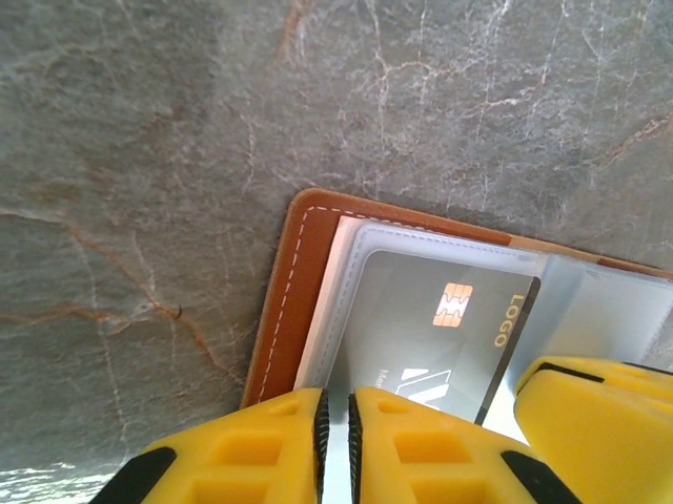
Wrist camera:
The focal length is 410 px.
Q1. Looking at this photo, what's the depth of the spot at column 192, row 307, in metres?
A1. 0.08

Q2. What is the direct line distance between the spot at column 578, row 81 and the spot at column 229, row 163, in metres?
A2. 0.09

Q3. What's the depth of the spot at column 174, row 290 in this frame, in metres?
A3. 0.08

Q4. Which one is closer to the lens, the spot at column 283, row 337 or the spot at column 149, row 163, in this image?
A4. spot at column 149, row 163

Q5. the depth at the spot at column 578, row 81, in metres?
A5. 0.10

